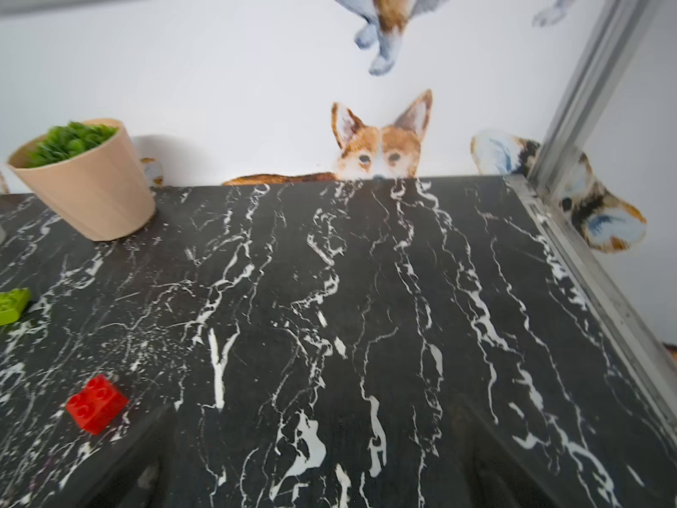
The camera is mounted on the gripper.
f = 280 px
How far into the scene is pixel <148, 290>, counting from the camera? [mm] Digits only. 334
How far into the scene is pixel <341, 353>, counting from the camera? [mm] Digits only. 273
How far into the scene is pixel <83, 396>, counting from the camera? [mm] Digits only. 229
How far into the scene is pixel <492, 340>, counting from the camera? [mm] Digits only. 278
